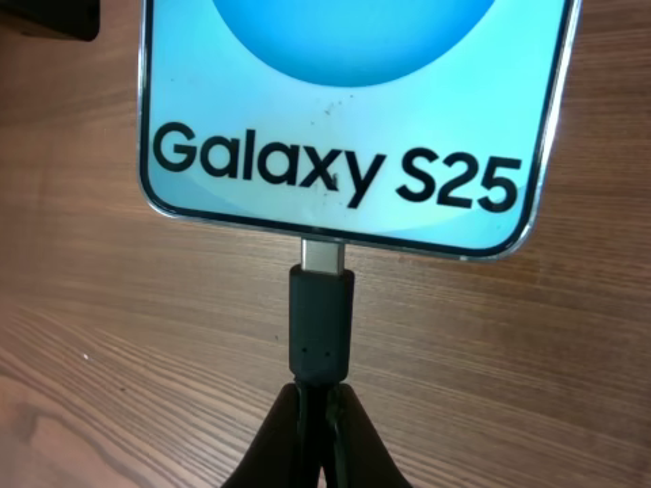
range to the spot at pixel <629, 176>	253 mm
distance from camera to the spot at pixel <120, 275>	448 mm
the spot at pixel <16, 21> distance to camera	101 mm
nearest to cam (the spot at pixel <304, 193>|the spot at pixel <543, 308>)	The spot at pixel <304, 193>
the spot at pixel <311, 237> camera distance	82 mm
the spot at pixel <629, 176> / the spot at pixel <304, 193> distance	253 mm
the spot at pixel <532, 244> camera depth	272 mm
